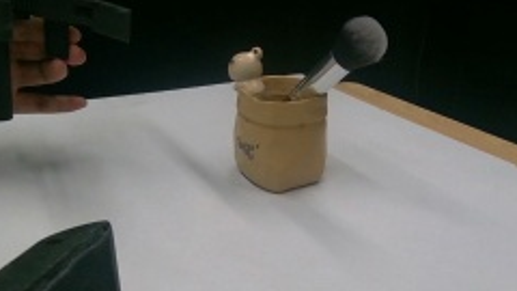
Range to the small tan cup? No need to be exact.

36 cm.

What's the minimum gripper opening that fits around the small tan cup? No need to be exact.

7 cm.

